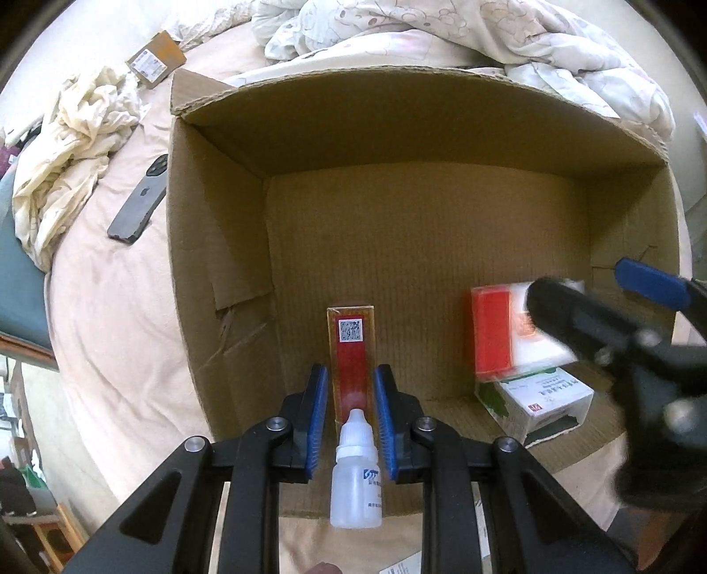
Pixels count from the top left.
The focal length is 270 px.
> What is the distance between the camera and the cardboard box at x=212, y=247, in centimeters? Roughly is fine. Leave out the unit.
11
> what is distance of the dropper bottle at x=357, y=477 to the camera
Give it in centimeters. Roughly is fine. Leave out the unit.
8
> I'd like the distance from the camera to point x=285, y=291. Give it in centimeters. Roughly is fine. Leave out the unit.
17
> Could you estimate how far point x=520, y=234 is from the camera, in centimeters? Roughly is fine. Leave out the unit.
16
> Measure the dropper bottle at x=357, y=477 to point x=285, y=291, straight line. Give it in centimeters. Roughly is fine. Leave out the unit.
12
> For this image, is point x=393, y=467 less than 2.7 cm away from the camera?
No
